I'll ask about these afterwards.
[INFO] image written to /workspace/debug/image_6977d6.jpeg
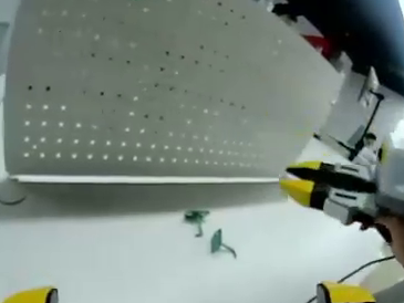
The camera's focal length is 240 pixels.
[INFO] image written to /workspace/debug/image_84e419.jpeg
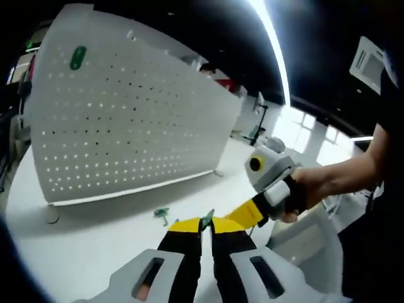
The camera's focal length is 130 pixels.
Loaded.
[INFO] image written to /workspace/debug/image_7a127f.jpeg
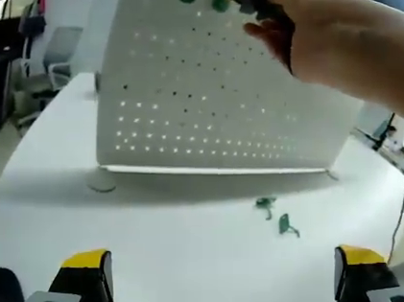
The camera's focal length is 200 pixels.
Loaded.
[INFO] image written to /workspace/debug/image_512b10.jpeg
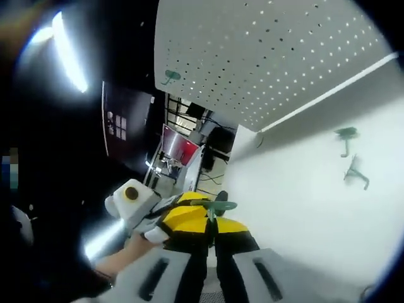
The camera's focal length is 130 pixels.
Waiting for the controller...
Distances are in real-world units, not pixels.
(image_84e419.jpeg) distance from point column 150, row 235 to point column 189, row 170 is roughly 30.4 cm
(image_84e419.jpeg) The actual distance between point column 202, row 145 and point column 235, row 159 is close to 55.8 cm.
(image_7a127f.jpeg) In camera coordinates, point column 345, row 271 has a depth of 6.6 cm.
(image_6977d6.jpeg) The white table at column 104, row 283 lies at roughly 21.5 cm from the camera.
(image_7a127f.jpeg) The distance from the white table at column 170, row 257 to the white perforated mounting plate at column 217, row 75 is 27.8 cm.
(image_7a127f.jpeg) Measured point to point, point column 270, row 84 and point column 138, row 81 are 23.5 cm apart.
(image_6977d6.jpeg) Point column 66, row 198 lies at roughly 30.6 cm from the camera.
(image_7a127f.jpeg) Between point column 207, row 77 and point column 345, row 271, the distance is 30.6 cm.
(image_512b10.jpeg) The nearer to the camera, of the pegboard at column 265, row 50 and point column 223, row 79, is the pegboard at column 265, row 50.
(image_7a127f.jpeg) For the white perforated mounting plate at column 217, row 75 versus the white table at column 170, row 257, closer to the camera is the white table.
